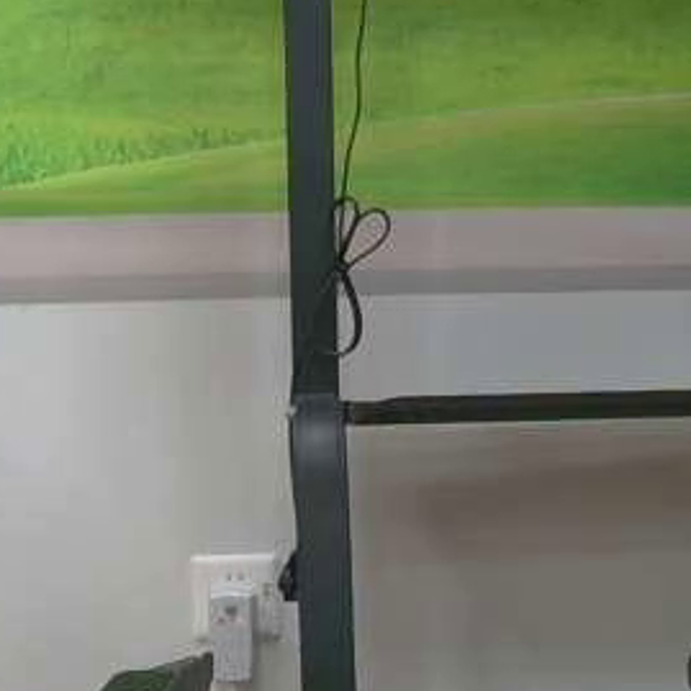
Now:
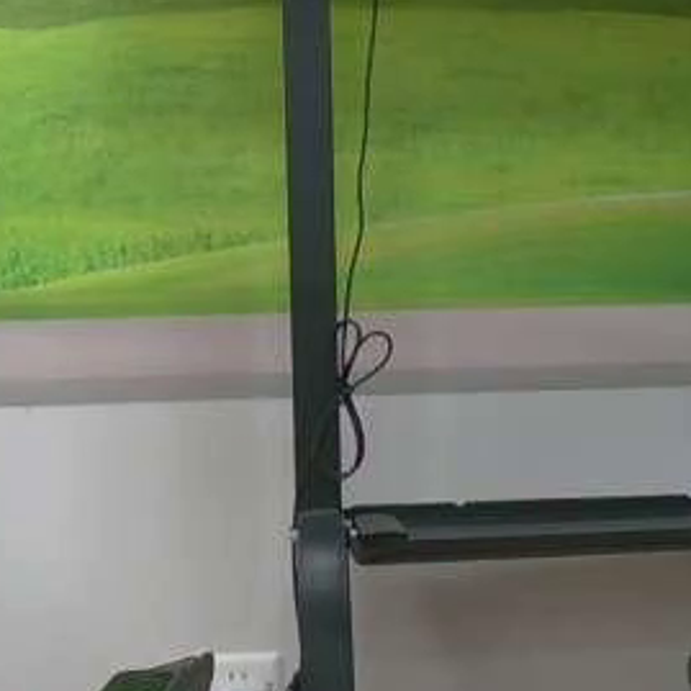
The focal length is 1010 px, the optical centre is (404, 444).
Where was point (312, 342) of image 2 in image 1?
[308, 218]
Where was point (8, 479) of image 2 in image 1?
[4, 377]
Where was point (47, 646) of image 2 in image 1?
[43, 546]
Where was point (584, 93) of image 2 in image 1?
out of view
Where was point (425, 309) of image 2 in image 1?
[423, 209]
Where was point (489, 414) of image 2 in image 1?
[487, 315]
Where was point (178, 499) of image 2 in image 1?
[175, 399]
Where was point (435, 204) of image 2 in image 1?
[433, 103]
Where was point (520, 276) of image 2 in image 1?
[518, 176]
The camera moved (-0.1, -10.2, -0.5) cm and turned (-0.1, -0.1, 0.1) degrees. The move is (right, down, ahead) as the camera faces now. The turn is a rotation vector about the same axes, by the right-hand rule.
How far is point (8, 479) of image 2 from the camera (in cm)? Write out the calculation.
In image 1: (4, 377)
Lens distortion: small
Corrected for the turn = (4, 377) rotated by (0.1, 0.1, -0.1) degrees = (6, 376)
Disparity in y = 376 - 479 = -103 px
Pixels from centre = 376 - 444 = -68 px
Depth = (focal length * move down - pixels from centre * move ahead) / disparity = (1010 * (-10.2) - (-68) * (-0.5)) / (-103) = (-10302 - 34) / (-103) = -10336 / (-103) = 100.3 cm
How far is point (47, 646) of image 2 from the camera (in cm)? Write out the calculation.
In image 1: (43, 546)
Lens distortion: small
Corrected for the turn = (43, 546) rotated by (0.1, 0.1, -0.1) degrees = (45, 545)
Disparity in y = 545 - 646 = -101 px
Pixels from centre = 545 - 444 = 101 px
Depth = (focal length * move down - pixels from centre * move ahead) / disparity = (1010 * (-10.2) - 101 * (-0.5)) / (-101) = (-10302 - (-50.5)) / (-101) = -10251.5 / (-101) = 101.5 cm
